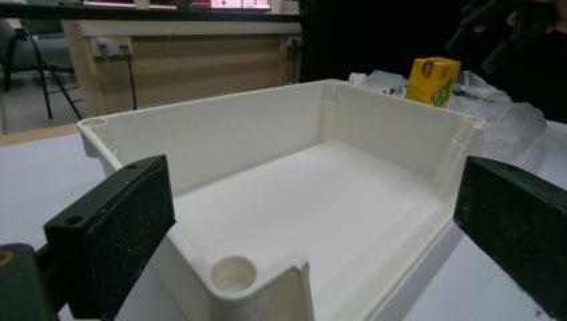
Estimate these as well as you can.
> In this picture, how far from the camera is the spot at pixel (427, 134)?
approximately 0.309 metres
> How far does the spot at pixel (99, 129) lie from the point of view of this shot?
approximately 0.207 metres
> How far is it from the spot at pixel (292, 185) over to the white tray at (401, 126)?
approximately 0.142 metres
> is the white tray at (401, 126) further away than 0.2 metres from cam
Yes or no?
yes
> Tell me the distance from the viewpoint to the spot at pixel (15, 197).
approximately 0.268 metres
